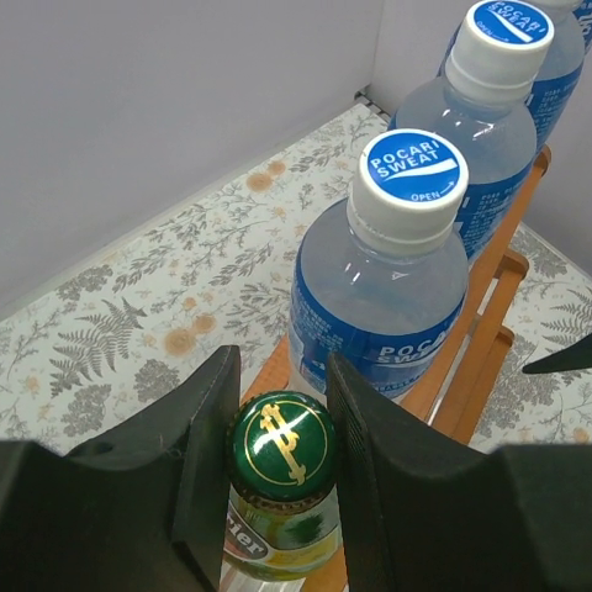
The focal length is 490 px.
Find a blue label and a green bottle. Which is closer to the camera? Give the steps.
Blue label: pixel (391, 360), depth ≈ 16.8 cm
Green bottle: pixel (283, 518), depth ≈ 10.8 cm
Compare the depths: 10.8 < 16.8
Closer to the camera: green bottle
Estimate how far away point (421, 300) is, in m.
0.153
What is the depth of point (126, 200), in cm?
69.5
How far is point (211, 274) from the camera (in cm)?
69.0
